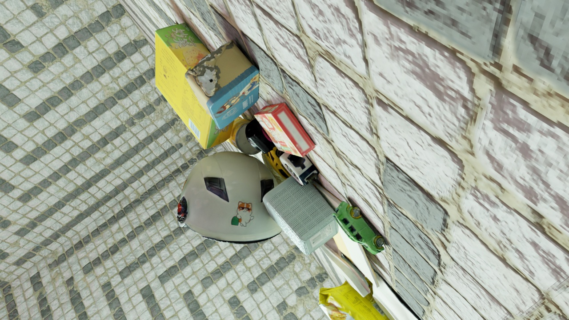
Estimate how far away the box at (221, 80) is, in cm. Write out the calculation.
Opposite edges: (205, 56), (246, 110)
True span ~ 10.3 cm
Span in the image = sqrt((246 - 205)**2 + (110 - 56)**2) = 68 px
Focal length ~ 410 px
Depth = focal length * true span / span in the image = 410 * 10.3 / 68 = 62.1 cm
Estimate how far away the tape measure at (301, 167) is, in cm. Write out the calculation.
Opposite edges: (282, 153), (308, 183)
True span ~ 6.6 cm
Span in the image = sqrt((308 - 282)**2 + (183 - 153)**2) = 40 px
Depth = focal length * true span / span in the image = 410 * 6.6 / 40 = 67.7 cm
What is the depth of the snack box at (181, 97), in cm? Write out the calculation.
Opposite edges: (169, 26), (205, 149)
True span ~ 26.3 cm
Span in the image = sqrt((205 - 169)**2 + (149 - 26)**2) = 128 px
Depth = focal length * true span / span in the image = 410 * 26.3 / 128 = 84.2 cm
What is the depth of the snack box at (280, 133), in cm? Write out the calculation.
Opposite edges: (267, 106), (303, 156)
True span ~ 9.4 cm
Span in the image = sqrt((303 - 267)**2 + (156 - 106)**2) = 62 px
Depth = focal length * true span / span in the image = 410 * 9.4 / 62 = 62.2 cm
